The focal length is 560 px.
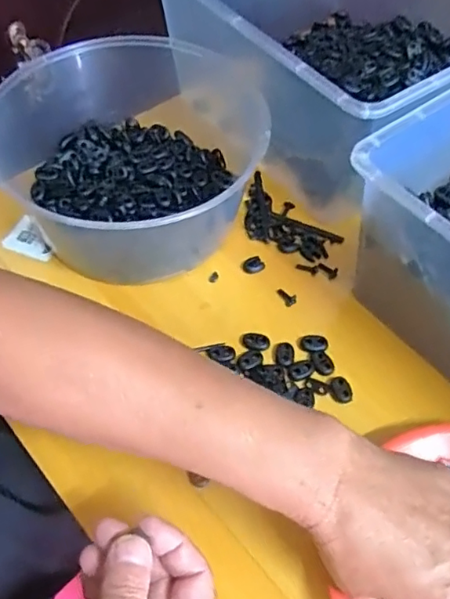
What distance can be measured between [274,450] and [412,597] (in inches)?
4.15

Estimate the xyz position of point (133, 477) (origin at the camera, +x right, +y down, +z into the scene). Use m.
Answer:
(-0.064, 0.127, 0.381)

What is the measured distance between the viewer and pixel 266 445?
282 millimetres

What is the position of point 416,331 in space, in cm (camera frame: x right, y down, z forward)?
(15.7, 2.9, 45.8)

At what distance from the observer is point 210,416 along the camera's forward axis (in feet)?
0.92

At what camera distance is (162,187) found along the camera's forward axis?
52.2 cm

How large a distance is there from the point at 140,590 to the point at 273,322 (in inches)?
9.75

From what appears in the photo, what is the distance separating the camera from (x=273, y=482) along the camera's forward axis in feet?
0.92

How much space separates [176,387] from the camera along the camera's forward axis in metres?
0.28

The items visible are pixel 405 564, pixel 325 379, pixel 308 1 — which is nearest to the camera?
pixel 405 564

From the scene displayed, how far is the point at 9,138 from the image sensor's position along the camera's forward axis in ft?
1.73

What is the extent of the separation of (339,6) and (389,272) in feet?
1.42

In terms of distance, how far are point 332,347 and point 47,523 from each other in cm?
26.7

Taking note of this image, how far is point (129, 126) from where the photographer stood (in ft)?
1.87

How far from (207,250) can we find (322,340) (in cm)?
13.2

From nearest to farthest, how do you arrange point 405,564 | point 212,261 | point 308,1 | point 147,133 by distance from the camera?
point 405,564
point 212,261
point 147,133
point 308,1

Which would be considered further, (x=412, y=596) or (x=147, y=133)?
(x=147, y=133)

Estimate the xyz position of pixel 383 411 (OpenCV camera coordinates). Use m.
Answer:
(0.120, 0.087, 0.416)

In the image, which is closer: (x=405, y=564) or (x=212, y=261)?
(x=405, y=564)

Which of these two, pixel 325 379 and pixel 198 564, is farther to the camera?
pixel 325 379

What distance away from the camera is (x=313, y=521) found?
11.16 inches

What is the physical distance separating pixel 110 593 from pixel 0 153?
40.6cm

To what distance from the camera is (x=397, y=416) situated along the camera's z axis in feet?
1.35
